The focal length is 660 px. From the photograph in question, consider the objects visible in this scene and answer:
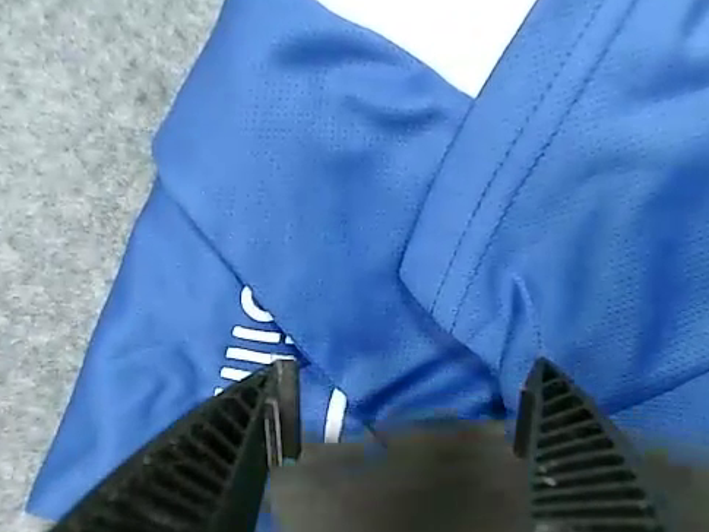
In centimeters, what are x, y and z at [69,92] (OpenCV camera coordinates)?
(-7.3, -4.4, 16.8)

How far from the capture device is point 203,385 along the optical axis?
0.164 metres

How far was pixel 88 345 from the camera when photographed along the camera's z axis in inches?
6.55

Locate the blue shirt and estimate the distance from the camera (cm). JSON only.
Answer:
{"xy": [355, 192], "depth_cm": 16.2}

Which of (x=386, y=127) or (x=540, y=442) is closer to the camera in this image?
(x=540, y=442)

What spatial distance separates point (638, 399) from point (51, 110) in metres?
0.161

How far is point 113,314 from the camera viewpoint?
16.5cm

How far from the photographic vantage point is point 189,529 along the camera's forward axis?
0.086 meters

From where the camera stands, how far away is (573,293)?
0.161m

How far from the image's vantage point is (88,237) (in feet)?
0.565

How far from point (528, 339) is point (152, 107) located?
11.1 centimetres

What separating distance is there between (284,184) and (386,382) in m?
0.054

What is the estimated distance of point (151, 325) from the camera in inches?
6.47

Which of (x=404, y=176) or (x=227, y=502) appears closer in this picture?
(x=227, y=502)

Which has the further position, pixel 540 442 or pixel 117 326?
pixel 117 326

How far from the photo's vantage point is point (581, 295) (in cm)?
16.0

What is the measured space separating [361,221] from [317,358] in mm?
35

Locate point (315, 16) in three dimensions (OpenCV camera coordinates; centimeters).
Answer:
(-0.9, -5.9, 15.7)
